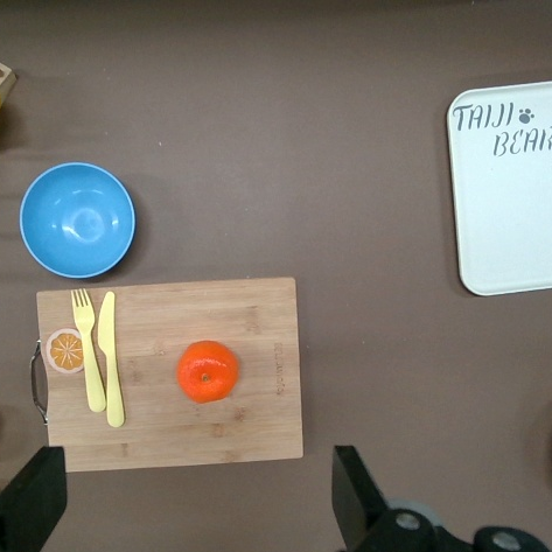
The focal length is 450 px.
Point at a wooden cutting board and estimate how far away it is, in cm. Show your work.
Position in the image: (169, 431)
Opposite edges: (48, 381), (299, 367)
Span in pixels = sqrt((299 - 48)**2 + (381 - 367)**2) = 251 px
Actual span ~ 32.0 cm
Distance = focal length * actual span / span in pixels = 450 * 32.0 / 251 = 57.4 cm
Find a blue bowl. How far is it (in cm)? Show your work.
Position in the image: (76, 209)
Opposite edges: (77, 162), (77, 277)
Span in pixels = 277 - 162 = 115 px
Actual span ~ 13.4 cm
Distance = focal length * actual span / span in pixels = 450 * 13.4 / 115 = 52.4 cm
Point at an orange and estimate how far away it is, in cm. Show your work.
Position in the image: (208, 364)
Opposite edges: (177, 372), (238, 372)
Span in pixels = 238 - 177 = 61 px
Actual span ~ 7.1 cm
Distance = focal length * actual span / span in pixels = 450 * 7.1 / 61 = 52.4 cm
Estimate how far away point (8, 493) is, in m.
0.12
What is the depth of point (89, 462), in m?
0.58
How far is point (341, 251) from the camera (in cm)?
58.5
